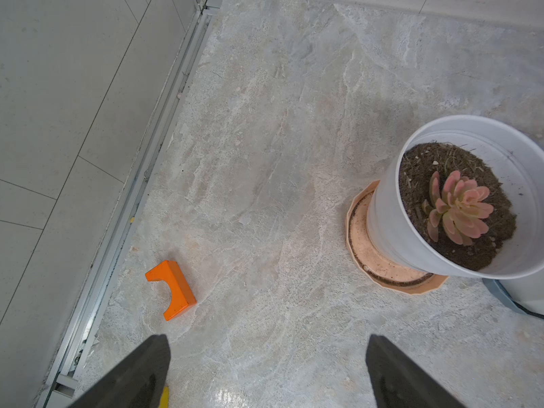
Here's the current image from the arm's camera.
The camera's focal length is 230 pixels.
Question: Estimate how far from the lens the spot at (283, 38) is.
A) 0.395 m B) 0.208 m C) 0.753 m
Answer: A

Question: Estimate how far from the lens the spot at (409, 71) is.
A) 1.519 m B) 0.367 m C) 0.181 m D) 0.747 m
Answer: B

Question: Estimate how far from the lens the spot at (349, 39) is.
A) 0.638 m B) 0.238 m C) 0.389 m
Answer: C

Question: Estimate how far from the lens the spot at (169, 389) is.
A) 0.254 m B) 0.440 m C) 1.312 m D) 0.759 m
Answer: A

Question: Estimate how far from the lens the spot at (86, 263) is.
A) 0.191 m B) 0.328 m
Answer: B

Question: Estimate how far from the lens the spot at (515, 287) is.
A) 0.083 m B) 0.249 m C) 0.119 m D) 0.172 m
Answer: B

